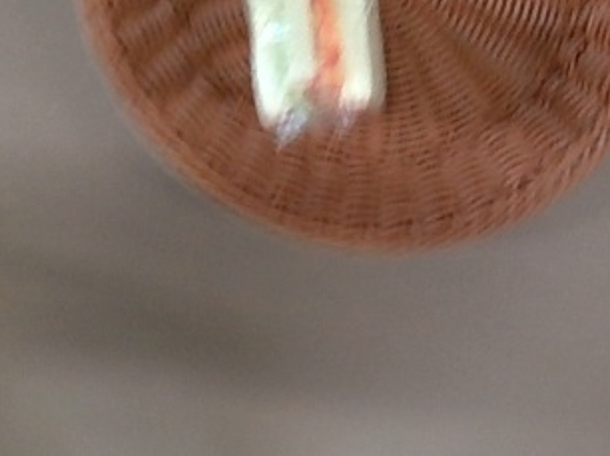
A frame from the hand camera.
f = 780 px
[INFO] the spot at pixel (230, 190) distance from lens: 429mm
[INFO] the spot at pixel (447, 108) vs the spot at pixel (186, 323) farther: The spot at pixel (186, 323)
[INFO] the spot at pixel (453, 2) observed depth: 410mm
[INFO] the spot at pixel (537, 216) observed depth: 465mm
